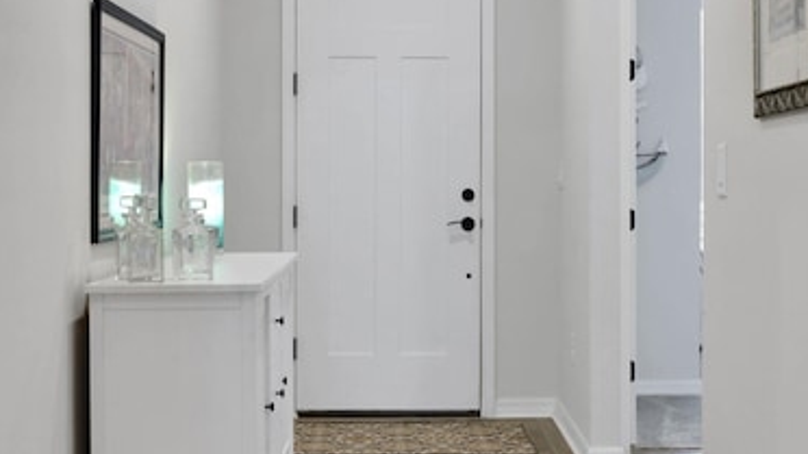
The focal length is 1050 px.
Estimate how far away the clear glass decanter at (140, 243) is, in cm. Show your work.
Edge pixels: (139, 194), (139, 282)
Actual span: about 23.3 cm
Apparent span = 282 - 194 = 88 px
Depth = focal length * actual span / apparent span = 1050 * 23.3 / 88 = 278.0 cm
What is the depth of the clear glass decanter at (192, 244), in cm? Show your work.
Edge pixels: (197, 198), (192, 280)
Actual span: about 23.1 cm
Apparent span = sqrt((197 - 192)^2 + (280 - 198)^2) = 82 px
Depth = focal length * actual span / apparent span = 1050 * 23.1 / 82 = 295.8 cm
